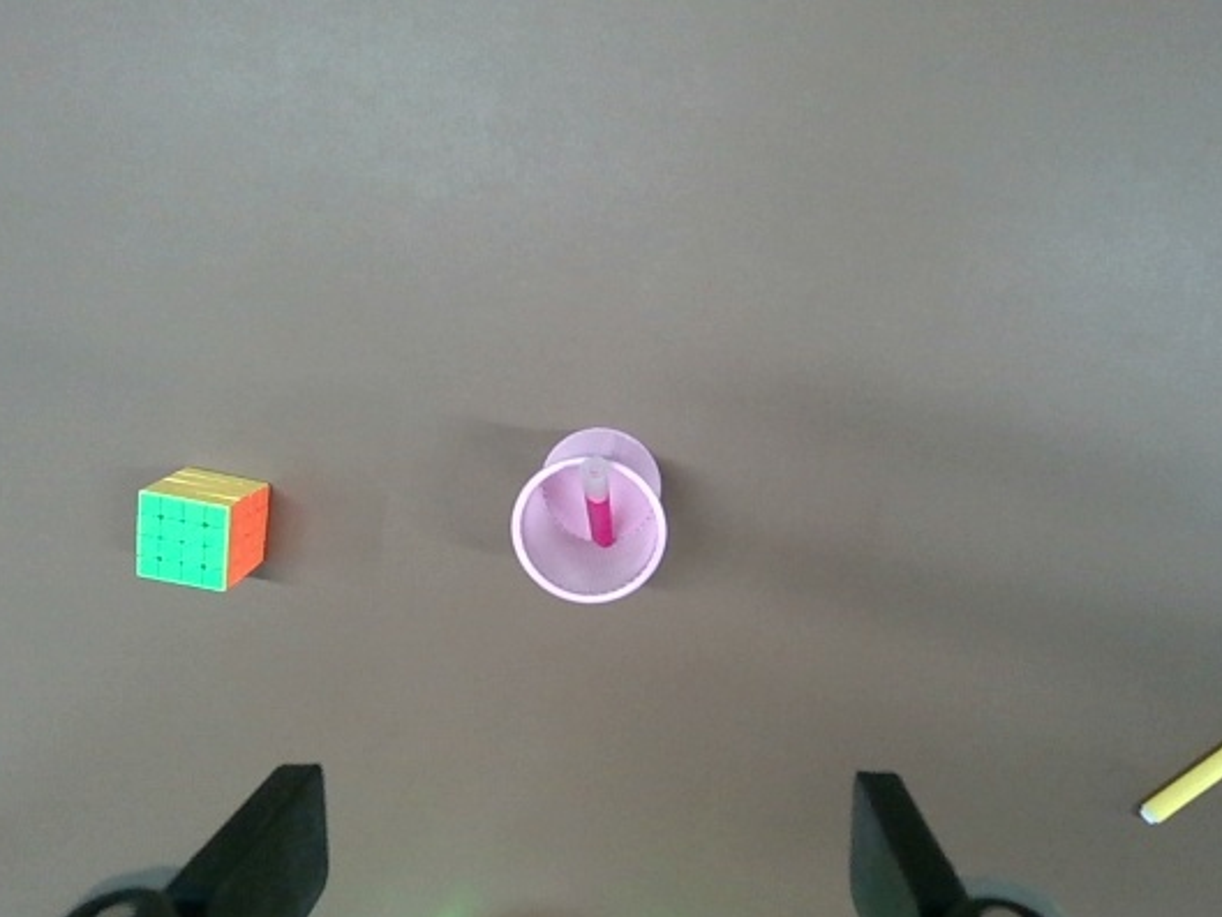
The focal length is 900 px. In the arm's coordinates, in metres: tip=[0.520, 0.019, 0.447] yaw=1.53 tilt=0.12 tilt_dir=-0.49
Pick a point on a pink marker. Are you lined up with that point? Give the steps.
Pink marker: pixel (597, 467)
Spot straight below the gripper: (666, 448)
Gap right in the image ~ -0.036 m
Gap up in the image ~ 0.006 m (as if seen from straight overhead; perspective puts the point's pixel below the landing spot)
Image right, in the arm's axes = (cos(yaw), sin(yaw)) = (cos(1.53), sin(1.53)) = (0.041, 0.999)
Image up, in the arm's axes = (-sin(yaw), cos(yaw)) = (-0.999, 0.041)
Move = gap right * image right + gap up * image up = -0.036 * (0.041, 0.999) + 0.006 * (-0.999, 0.041) = (-0.007, -0.036) m
New position = tip + move = (0.520, 0.019) + (-0.007, -0.036) = (0.513, -0.017) m
Length of the move = sqrt((-0.007)**2 + (-0.036)**2) = 0.037 m
Lined up (within 0.02 m)? 0.037 >= 0.02, so no
